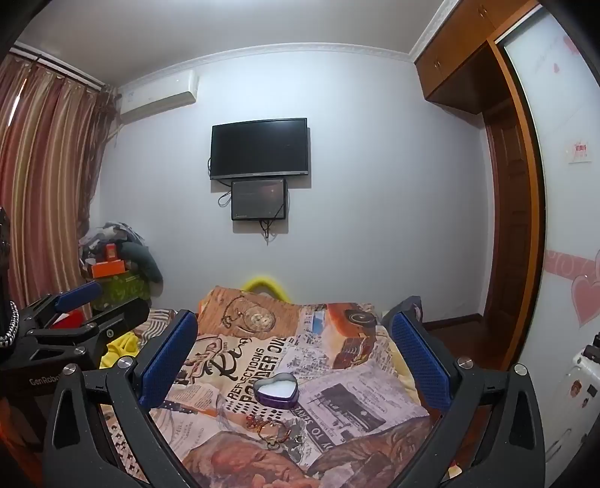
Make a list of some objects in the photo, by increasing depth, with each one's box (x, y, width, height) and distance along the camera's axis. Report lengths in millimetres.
1. purple heart-shaped box: [253, 373, 46, 37], 398 mm
2. yellow cloth: [378, 326, 43, 79], 558 mm
3. orange box: [92, 260, 34, 18], 1244 mm
4. orange box: [105, 243, 13, 18], 1308 mm
5. white air conditioner: [121, 69, 77, 55], 1447 mm
6. black flat-screen television: [210, 118, 98, 61], 1547 mm
7. small black monitor: [231, 178, 56, 43], 1594 mm

